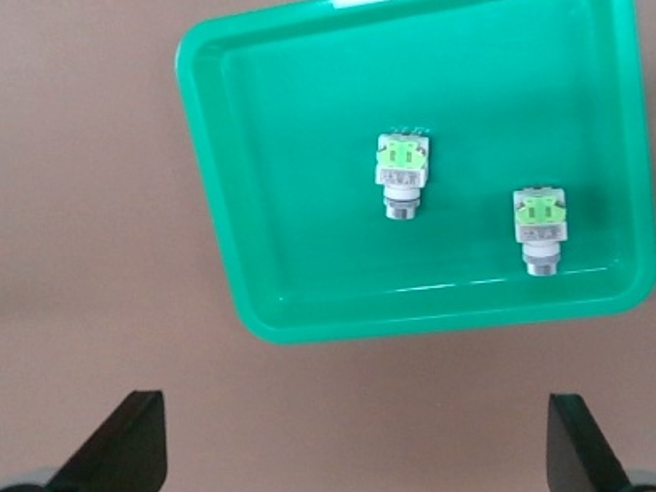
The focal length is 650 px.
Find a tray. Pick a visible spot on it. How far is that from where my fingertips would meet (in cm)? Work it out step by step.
Where the fingertips would meet: at (359, 408), depth ≈ 16.4 cm
Tray: at (278, 240), depth ≈ 54.7 cm
Forward = object depth − fingertip depth = 54.7 − 16.4 = 38.3 cm
Right of the fingertips ≈ -9.2 cm
Down from the fingertips ≈ 0.3 cm
Straight-line distance = √(forward² + right² + down²) = √(38.3² + (-9.2)² + 0.3²) = 39.4 cm
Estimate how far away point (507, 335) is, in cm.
54.4
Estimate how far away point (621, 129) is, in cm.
46.4
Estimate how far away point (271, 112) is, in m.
0.52
